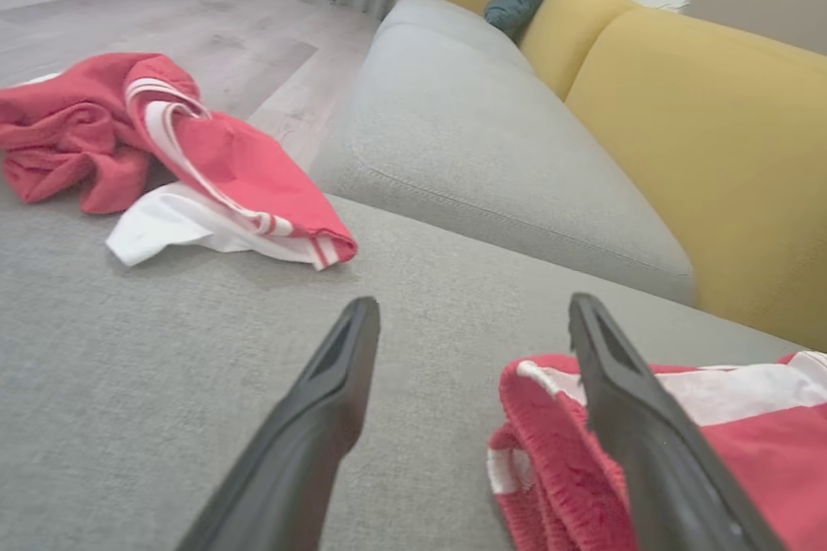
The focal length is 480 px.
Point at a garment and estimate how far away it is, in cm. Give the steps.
Position in the image: (79, 125)
Endpoints: (18, 85), (326, 266)
Size in pixels = √((326 − 18)² + (266 − 85)²) = 357 px
Physical size ≈ 19.6 cm
Depth = focal length × physical size / size in pixels = 480 × 19.6 / 357 = 26.4 cm
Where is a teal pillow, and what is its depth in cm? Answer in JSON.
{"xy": [513, 7], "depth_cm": 220.9}
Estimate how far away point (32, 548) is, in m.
0.140
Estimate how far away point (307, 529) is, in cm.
6.7
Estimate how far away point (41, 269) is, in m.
0.223
